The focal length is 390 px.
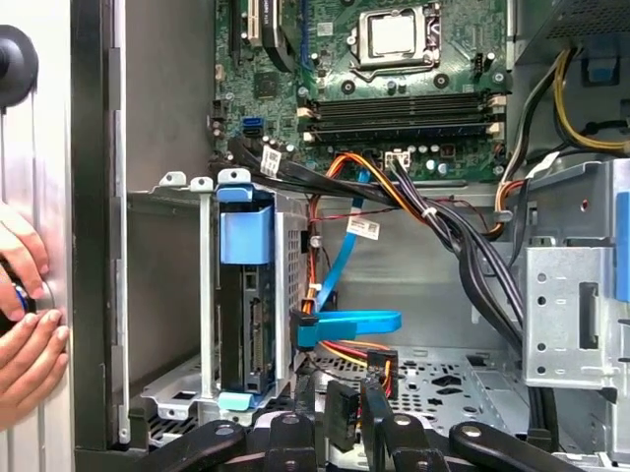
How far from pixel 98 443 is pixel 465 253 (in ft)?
0.732

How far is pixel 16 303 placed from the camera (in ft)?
1.214

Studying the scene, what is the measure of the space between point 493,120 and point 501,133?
18mm

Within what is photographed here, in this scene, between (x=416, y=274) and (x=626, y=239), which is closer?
(x=626, y=239)

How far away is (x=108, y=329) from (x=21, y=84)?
355 millimetres

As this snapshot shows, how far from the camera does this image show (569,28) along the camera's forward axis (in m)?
0.255

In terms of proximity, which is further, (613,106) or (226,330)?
(613,106)

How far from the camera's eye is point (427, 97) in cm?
30.7

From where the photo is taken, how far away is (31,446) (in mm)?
405

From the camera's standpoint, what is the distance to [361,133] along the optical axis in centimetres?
30.0

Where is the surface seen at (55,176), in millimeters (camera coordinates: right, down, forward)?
(-268, -68, 401)

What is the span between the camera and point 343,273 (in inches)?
13.67

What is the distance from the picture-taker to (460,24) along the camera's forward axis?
308 millimetres

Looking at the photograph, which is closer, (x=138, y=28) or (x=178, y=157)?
(x=138, y=28)

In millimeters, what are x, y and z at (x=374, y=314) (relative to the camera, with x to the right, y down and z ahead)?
(34, 40, 217)

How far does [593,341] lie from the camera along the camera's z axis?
0.538ft

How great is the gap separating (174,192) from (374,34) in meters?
0.214
